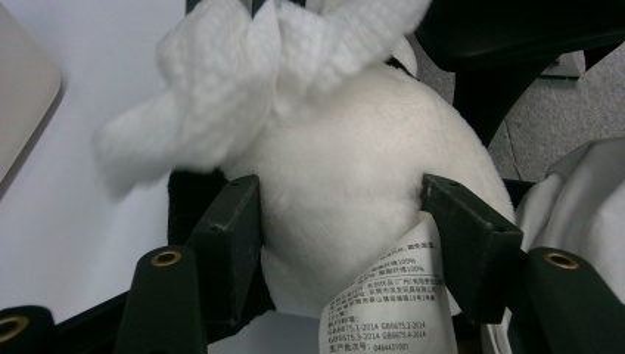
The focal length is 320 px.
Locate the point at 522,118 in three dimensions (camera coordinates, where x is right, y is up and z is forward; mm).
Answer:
(721, 200, 1091)

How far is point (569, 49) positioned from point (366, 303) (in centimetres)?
33.4

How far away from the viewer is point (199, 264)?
7.1 cm

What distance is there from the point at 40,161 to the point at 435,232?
0.298 meters

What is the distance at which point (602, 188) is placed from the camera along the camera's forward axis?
275 mm

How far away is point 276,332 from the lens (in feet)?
0.652

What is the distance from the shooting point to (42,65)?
251 mm

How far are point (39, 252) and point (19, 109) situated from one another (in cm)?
10.9

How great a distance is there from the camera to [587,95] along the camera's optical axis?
113.3 centimetres

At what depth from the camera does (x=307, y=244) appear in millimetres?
114

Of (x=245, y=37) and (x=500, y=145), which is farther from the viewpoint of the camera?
(x=500, y=145)

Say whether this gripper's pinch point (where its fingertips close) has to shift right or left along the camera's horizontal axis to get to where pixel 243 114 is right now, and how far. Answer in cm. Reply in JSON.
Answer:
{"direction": "left", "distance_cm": 3.1}

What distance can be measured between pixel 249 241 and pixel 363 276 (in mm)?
32

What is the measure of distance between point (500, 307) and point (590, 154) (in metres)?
0.332

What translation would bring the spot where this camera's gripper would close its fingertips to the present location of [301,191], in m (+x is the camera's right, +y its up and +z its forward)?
(-0.014, 0.002, 0.000)

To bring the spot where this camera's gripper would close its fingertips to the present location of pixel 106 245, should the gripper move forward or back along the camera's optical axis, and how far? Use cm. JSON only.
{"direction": "forward", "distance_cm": 10.9}

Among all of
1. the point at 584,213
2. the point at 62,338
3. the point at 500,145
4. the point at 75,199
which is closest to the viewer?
the point at 62,338

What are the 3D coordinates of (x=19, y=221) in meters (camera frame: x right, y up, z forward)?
(-0.211, -0.032, 0.229)

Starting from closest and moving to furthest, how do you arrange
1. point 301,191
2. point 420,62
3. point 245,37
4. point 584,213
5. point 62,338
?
point 62,338 < point 245,37 < point 301,191 < point 584,213 < point 420,62

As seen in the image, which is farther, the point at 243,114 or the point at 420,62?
the point at 420,62

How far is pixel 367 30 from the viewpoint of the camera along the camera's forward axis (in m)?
0.095

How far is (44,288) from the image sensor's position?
0.210 m

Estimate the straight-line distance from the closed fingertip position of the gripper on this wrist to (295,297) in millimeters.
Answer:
44

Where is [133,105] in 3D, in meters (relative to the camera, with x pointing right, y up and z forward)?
(-0.154, 0.062, 0.274)

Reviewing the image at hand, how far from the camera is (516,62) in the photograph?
0.916 ft

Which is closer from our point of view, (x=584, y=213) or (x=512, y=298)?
(x=512, y=298)

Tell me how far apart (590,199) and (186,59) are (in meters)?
0.337
